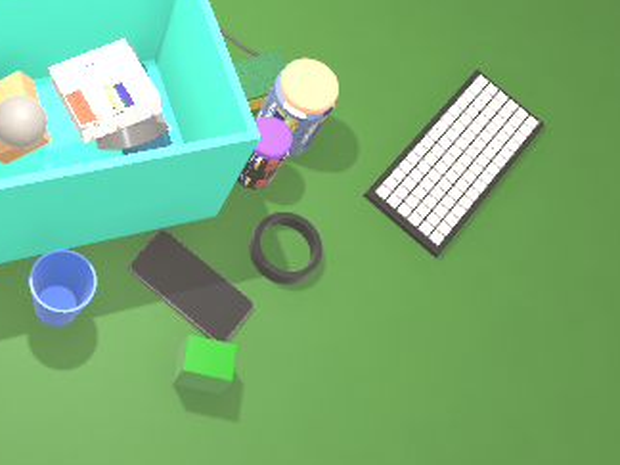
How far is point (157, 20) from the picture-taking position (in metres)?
1.300

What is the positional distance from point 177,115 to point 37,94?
0.194 metres

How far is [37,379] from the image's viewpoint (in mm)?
1170

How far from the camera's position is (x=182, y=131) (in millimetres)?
1346

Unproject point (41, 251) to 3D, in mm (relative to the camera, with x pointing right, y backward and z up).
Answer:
(-336, -1223, -24)

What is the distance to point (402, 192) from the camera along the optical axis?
1.417 meters

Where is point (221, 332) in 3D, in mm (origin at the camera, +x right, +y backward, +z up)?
(-113, -1260, -124)

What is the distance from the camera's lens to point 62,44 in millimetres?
1269

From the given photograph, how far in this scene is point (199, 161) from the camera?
114.0 centimetres

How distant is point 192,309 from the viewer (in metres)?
1.259

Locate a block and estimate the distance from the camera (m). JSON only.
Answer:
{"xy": [205, 364], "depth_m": 1.180}

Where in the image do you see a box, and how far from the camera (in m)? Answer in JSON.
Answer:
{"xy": [104, 90], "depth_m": 1.135}

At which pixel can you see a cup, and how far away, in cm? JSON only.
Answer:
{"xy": [62, 286], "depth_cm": 121.9}

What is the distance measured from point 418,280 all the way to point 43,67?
0.580 metres

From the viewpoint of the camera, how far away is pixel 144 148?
126.8 cm
